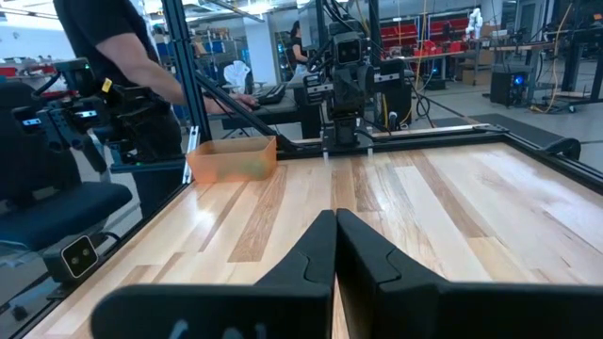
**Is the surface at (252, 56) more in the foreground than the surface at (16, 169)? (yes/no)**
no

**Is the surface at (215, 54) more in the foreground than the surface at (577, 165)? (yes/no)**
no

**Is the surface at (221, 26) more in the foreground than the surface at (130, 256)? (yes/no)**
no

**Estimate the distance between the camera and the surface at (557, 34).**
The surface at (557, 34) sits 3.75m from the camera.

